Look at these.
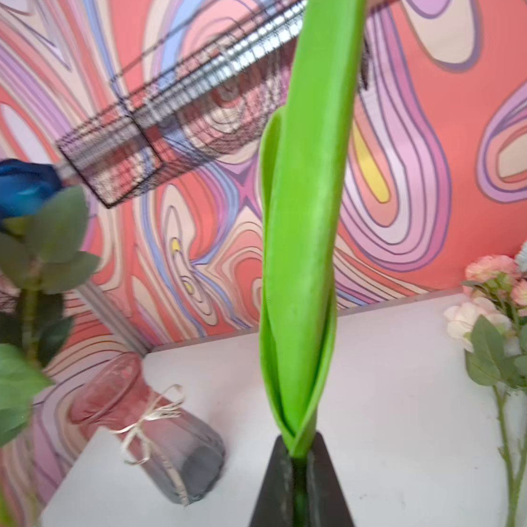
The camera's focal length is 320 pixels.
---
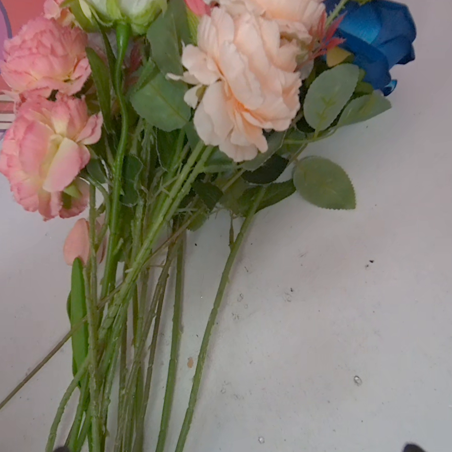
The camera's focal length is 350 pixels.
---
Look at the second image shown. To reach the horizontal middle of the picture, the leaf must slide left.
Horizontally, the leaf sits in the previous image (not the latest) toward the left.
